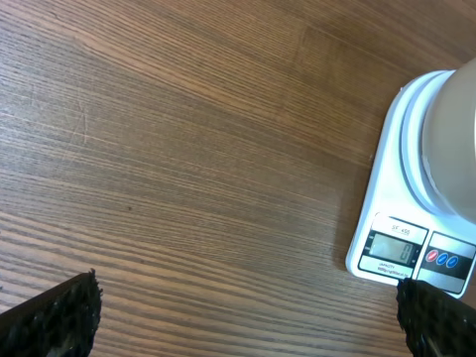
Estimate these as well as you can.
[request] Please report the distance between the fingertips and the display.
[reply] About 237 mm
